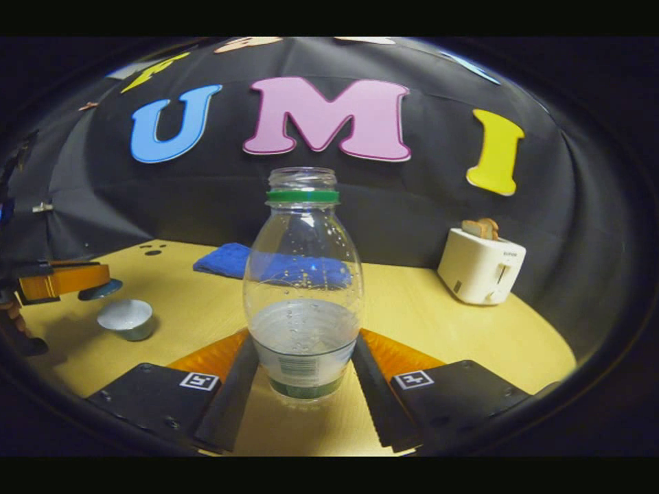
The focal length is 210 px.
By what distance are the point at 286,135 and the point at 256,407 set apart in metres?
0.53

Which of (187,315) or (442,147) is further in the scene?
(442,147)

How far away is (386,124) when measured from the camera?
370 mm

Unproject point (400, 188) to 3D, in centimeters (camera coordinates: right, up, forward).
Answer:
(17.2, 16.0, 45.4)

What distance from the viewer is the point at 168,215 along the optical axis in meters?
0.51

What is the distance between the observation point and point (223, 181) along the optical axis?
0.46 m

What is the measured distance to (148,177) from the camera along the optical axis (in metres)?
0.43

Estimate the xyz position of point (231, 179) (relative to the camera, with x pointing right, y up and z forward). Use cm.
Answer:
(-23.7, 19.9, 45.3)

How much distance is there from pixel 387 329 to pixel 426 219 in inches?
13.37

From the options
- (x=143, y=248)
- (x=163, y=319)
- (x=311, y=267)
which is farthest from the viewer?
(x=143, y=248)

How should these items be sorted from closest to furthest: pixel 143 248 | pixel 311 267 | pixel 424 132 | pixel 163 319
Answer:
1. pixel 311 267
2. pixel 163 319
3. pixel 424 132
4. pixel 143 248

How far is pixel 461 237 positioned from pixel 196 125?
741 mm

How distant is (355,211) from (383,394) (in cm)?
46.2

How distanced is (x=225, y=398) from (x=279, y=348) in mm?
45

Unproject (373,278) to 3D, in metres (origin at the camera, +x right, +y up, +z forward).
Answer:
(0.101, -0.079, 0.466)

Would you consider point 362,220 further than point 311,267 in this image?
Yes

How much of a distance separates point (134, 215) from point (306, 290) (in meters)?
0.78

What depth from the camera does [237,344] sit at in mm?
107

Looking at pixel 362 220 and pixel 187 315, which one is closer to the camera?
pixel 187 315

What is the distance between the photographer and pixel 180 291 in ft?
1.00

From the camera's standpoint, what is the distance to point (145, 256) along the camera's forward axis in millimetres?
424

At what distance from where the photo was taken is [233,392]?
58 millimetres

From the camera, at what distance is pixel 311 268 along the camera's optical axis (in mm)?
93
